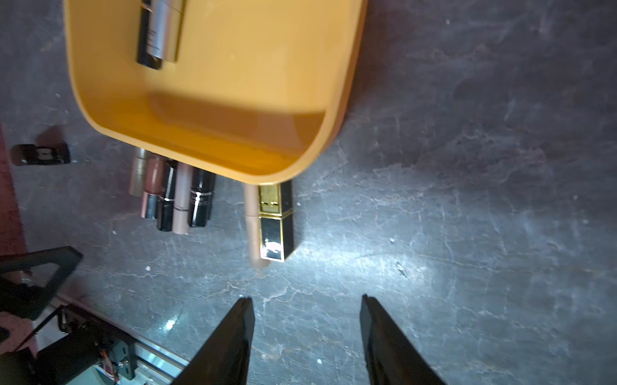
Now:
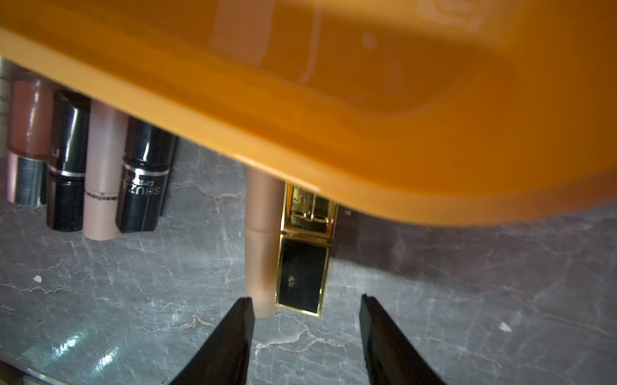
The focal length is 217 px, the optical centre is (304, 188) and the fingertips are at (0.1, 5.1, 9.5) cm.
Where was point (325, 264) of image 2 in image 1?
[281, 229]
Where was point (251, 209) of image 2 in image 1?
[246, 204]
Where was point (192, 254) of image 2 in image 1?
[225, 241]
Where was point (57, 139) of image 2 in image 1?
[164, 183]
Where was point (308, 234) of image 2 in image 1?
[271, 214]
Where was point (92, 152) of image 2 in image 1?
[177, 187]
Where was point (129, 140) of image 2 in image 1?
[193, 179]
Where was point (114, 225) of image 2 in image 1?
[187, 224]
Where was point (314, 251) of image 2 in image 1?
[274, 222]
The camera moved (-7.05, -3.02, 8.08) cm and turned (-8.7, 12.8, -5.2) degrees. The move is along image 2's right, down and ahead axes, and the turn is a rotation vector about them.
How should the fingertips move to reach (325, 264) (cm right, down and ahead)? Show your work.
Same point in image 1: (281, 229)
Lens distortion: small
Without the rotation = (281, 229) rotated by (8.7, -12.8, 5.2) degrees = (228, 192)
Disparity in x = 228 - 325 = -97 px
Pixels from centre = 228 - 304 = -76 px
Depth = (focal length * move right - pixels from centre * move ahead) / disparity = (217 * (-7.05) - (-76) * 8.08) / (-97) = (-1529.85 - (-614.08)) / (-97) = -915.77 / (-97) = 9.4 cm
Right of the camera ~ 0.9 cm
Down from the camera ~ 3.1 cm
From the fingertips = (right, down, depth) - fingertips = (0.9, 3.1, 9.4) - (0.1, 5.1, 9.5) = (0.8, -2.0, -0.1) cm
Would closing now pinch that exact spot? no
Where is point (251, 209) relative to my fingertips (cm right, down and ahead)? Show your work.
Same point in image 1: (246, 204)
Lens distortion: small
Without the rotation = (246, 204) rotated by (8.7, -12.8, 5.2) degrees = (190, 163)
Disparity in x = 190 - 251 = -61 px
Pixels from centre = 190 - 304 = -114 px
Depth = (focal length * move right - pixels from centre * move ahead) / disparity = (217 * (-7.05) - (-114) * 8.08) / (-61) = (-1529.85 - (-921.12)) / (-61) = -608.73 / (-61) = 10.0 cm
Right of the camera = (x - centre x) * depth / focal length = (251 - 304) * 10.0 / 217 = -2.4 cm
Down from the camera = (y - centre y) * depth / focal length = (209 - 188) * 10.0 / 217 = 1.0 cm
From the fingertips = (right, down, depth) - fingertips = (-2.4, 1.0, 10.0) - (0.1, 5.1, 9.5) = (-2.5, -4.1, 0.5) cm
Would closing now pinch that exact spot? no
